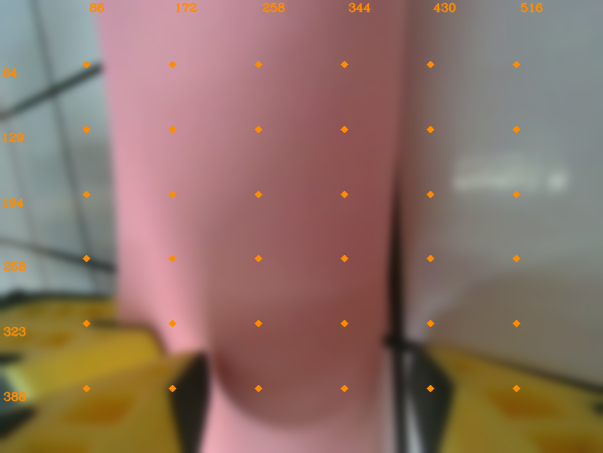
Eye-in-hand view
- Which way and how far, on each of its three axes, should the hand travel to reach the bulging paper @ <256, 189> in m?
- Shift 0.014 m left, 0.038 m up and 0.025 m forward.
